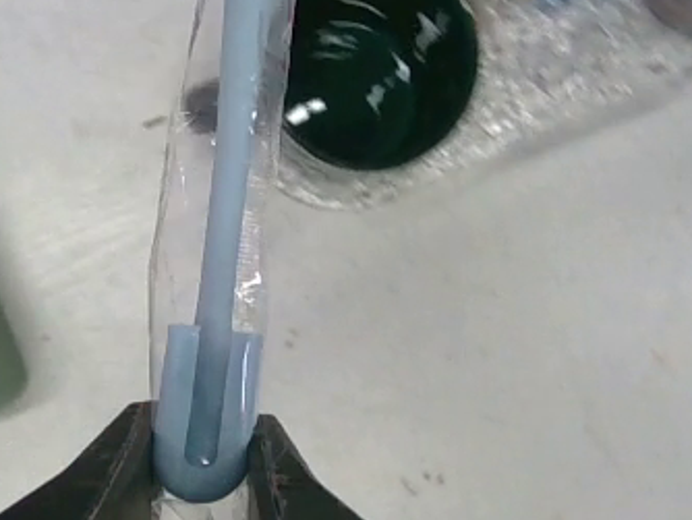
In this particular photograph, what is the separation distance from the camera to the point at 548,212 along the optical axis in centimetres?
44.1

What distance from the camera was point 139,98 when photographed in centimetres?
41.0

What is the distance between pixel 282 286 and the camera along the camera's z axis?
422 millimetres

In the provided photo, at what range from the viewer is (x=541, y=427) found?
0.441 m

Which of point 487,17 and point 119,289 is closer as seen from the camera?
point 119,289

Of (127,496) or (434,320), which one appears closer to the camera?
(127,496)

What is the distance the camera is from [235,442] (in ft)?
0.394

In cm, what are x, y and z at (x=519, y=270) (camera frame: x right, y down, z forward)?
(8.8, 0.6, 43.9)

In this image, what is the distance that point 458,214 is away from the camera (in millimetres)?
434

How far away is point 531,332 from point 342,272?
104 millimetres

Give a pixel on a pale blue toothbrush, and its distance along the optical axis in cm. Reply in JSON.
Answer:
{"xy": [245, 77], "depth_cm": 13.9}

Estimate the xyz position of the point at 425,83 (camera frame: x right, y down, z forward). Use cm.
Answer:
(3.5, -8.0, 39.2)

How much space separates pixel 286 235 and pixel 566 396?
0.558 feet

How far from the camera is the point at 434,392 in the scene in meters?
0.433

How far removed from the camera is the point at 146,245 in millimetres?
410

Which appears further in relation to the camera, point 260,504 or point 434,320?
point 434,320

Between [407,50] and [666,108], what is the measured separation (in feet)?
0.473

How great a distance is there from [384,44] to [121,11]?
132 mm
